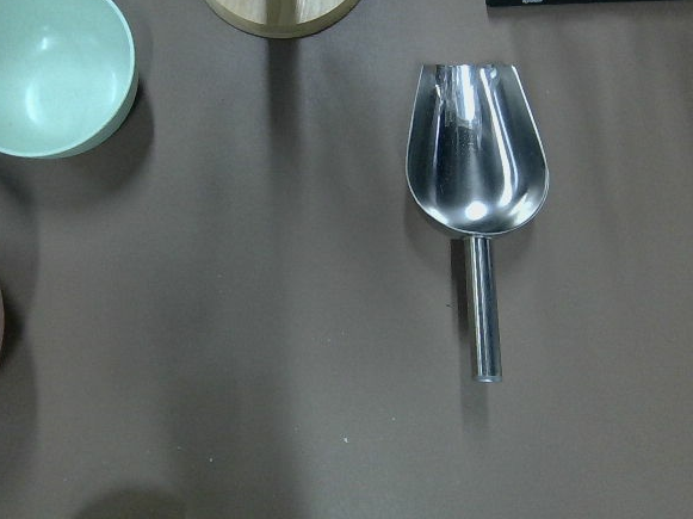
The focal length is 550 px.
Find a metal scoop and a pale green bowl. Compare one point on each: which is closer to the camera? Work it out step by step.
Metal scoop: at (476, 166), depth ≈ 39.2 cm
Pale green bowl: at (42, 65), depth ≈ 43.4 cm
Depths: 39.2 < 43.4
Closer to the camera: metal scoop
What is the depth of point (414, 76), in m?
0.43
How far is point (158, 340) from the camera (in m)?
0.41
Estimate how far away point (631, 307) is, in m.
0.40
